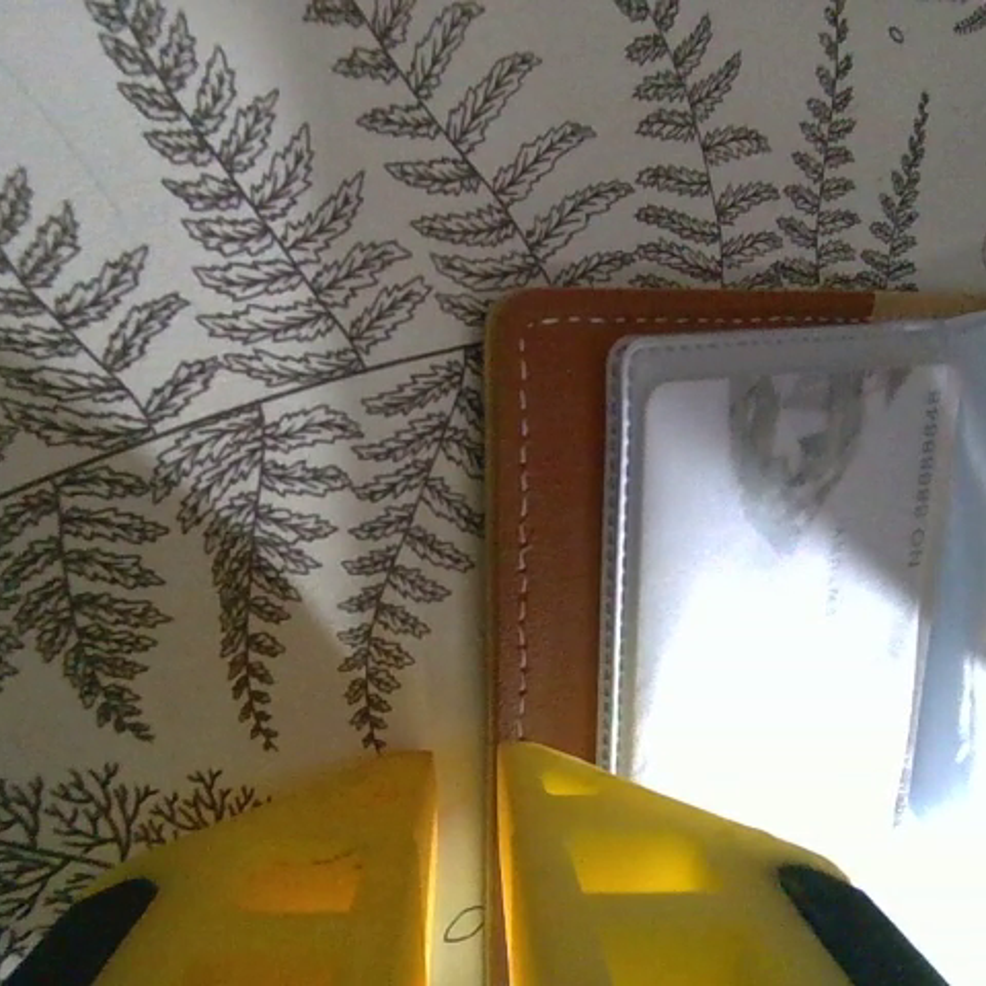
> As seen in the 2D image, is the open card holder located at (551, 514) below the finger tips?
no
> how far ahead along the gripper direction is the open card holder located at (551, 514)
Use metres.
0.011m
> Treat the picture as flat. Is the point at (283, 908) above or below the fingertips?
below
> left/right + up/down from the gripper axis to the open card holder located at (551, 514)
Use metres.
right 0.010m and up 0.030m
